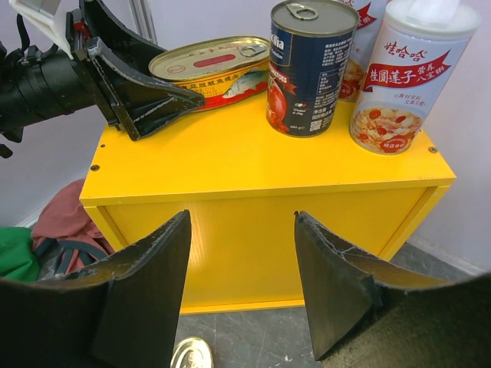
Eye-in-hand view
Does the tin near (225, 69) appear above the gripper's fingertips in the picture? Yes.
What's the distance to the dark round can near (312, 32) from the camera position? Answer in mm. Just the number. 231
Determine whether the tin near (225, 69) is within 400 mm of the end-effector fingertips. Yes.
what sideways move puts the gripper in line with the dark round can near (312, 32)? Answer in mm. right 55
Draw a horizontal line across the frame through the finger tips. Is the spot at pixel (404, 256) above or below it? Below.
